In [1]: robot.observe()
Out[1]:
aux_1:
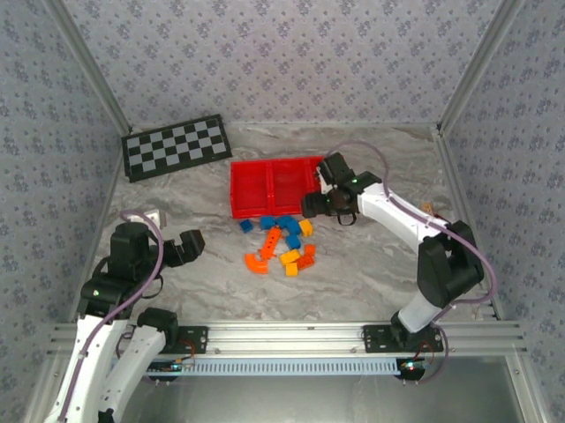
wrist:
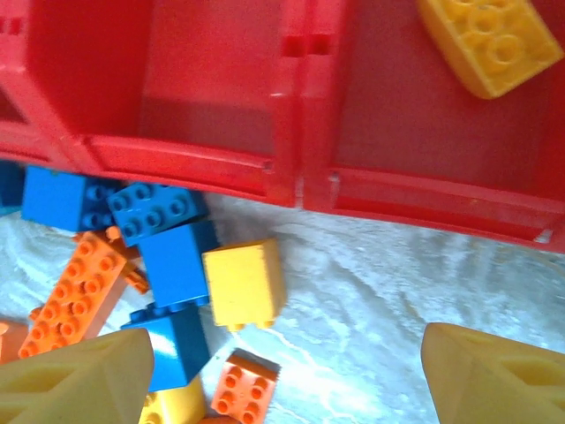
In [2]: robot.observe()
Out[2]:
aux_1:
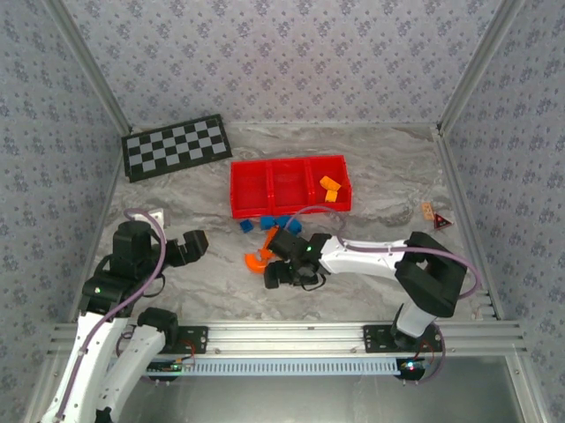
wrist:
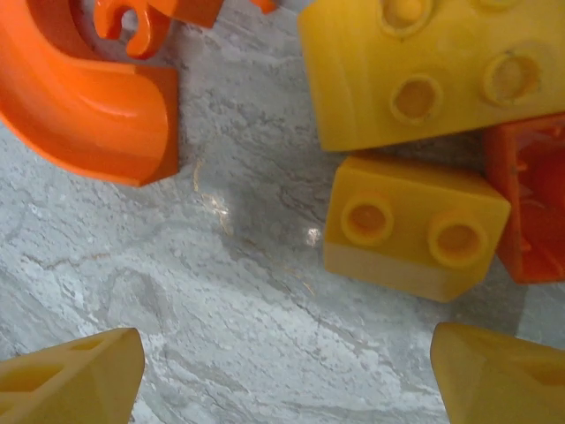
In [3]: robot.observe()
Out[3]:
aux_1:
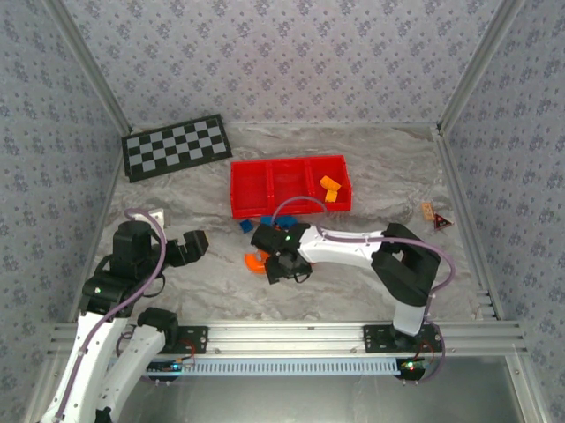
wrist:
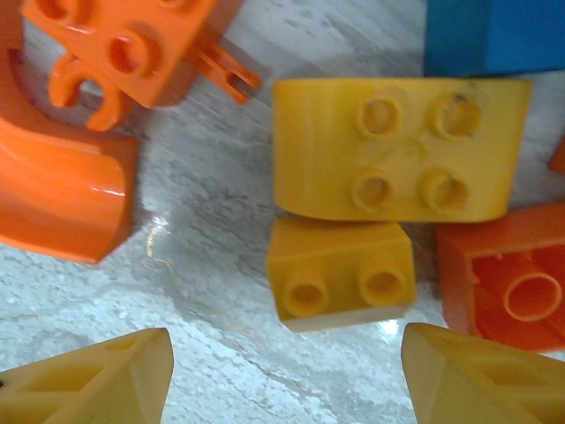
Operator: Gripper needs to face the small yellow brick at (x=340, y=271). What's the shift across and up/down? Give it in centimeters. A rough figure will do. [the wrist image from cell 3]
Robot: right 1 cm, up 3 cm
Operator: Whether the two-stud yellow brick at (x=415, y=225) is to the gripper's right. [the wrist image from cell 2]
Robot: yes
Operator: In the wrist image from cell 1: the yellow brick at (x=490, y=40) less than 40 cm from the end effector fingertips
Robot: yes
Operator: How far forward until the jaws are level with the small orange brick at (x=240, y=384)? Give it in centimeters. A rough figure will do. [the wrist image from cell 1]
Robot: ~7 cm
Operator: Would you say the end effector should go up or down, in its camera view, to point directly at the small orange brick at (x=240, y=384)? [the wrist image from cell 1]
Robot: down
